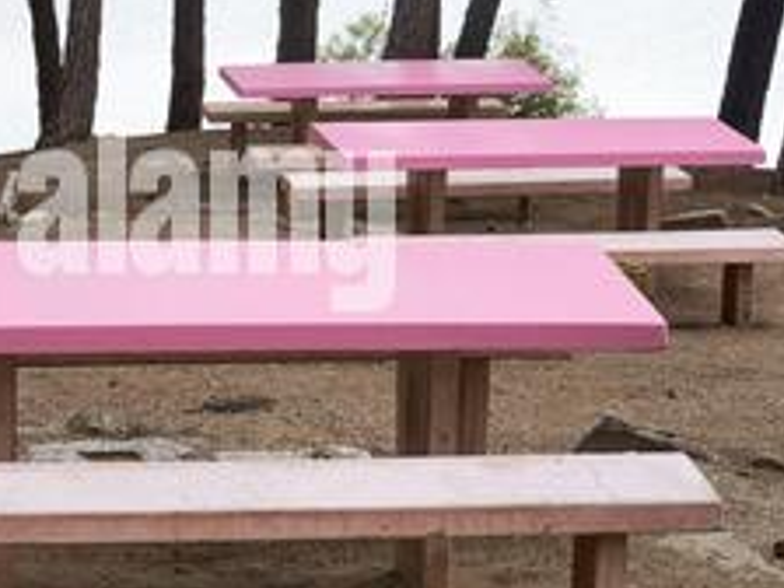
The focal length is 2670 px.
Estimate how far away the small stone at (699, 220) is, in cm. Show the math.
Opposite edges: (661, 223), (730, 221)
True span ≈ 29.2 cm
Apparent span = √((730 - 661)² + (223 - 221)²) = 69 px
Distance = focal length × true span / apparent span = 2670 × 29.2 / 69 = 1129.9 cm
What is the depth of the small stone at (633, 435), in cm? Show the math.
Opposite edges: (574, 446), (710, 456)
True span ≈ 34.8 cm
Apparent span = √((710 - 574)² + (456 - 446)²) = 136 px
Distance = focal length × true span / apparent span = 2670 × 34.8 / 136 = 683.2 cm
